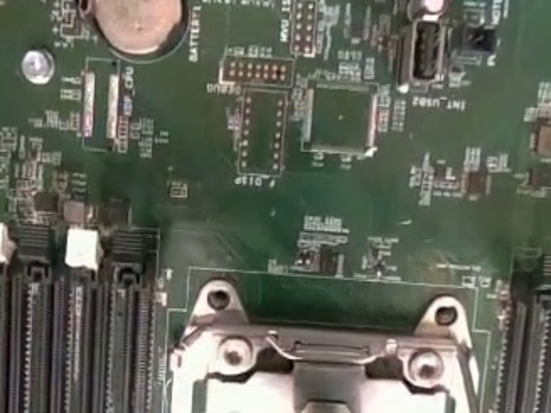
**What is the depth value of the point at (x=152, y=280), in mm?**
165

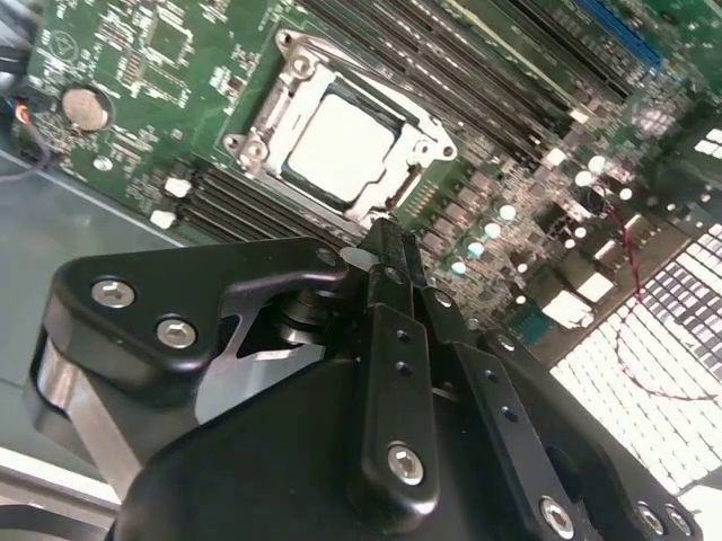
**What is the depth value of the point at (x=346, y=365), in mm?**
87

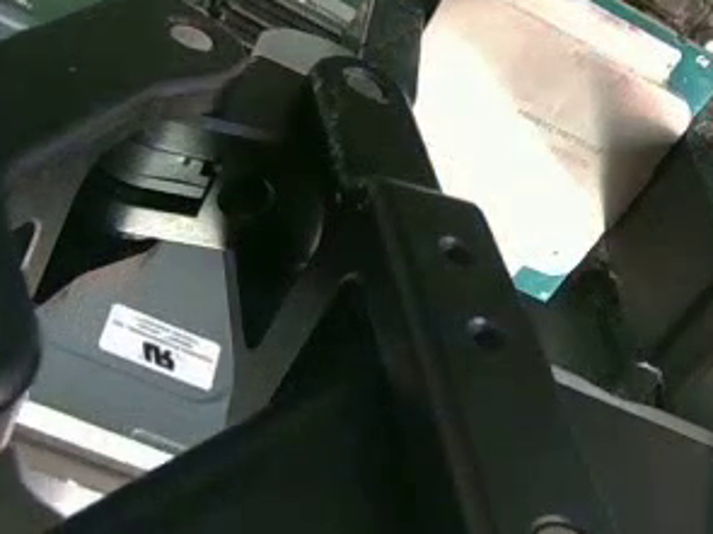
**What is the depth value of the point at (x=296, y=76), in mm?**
117

